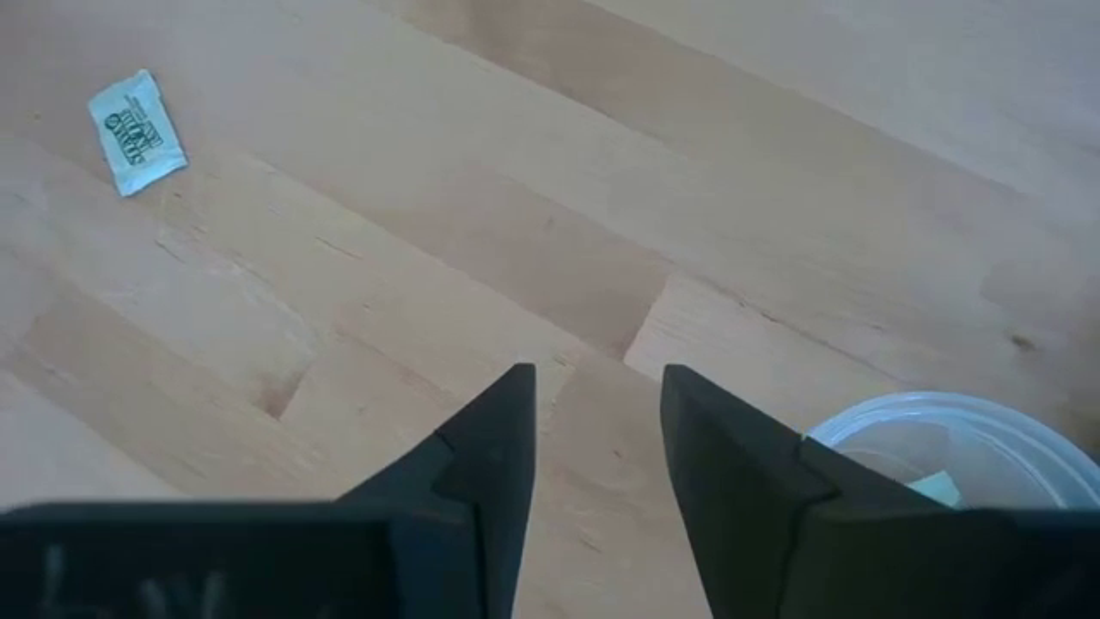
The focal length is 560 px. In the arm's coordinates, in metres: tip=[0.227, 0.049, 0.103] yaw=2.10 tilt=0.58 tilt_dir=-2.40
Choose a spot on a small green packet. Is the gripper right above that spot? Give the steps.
Small green packet: pixel (140, 140)
Spot straight below the gripper: (617, 414)
Gap right in the image ≈ -0.230 m
Gap up in the image ≈ 0.131 m
Image right, in the arm's axes = (cos(yaw), sin(yaw)) = (cos(2.10), sin(2.10)) = (-0.505, 0.863)
Image up, in the arm's axes = (-sin(yaw), cos(yaw)) = (-0.863, -0.505)
Move = gap right × image right + gap up × image up = -0.230 × (-0.505, 0.863) + 0.131 × (-0.863, -0.505) = (0.003, -0.265) m
Goal = tip + move = (0.227, 0.049) + (0.003, -0.265) = (0.230, -0.216) m
Distance to move = √(0.003² + (-0.265)²) = 0.265 m
Lined up (within 0.02 m)? 0.265 ≥ 0.02, so no
